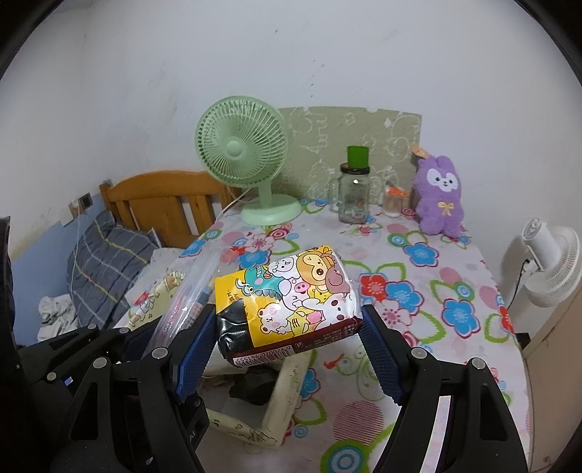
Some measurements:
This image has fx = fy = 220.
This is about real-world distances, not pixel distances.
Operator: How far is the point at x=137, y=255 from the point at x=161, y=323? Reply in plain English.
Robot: About 34.8 in apart.
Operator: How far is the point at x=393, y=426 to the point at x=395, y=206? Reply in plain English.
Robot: I get 20.0 in.
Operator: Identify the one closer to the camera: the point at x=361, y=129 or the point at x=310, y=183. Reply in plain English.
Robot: The point at x=361, y=129, by the look of it.
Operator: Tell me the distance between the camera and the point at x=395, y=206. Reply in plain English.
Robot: Around 21.2 in.
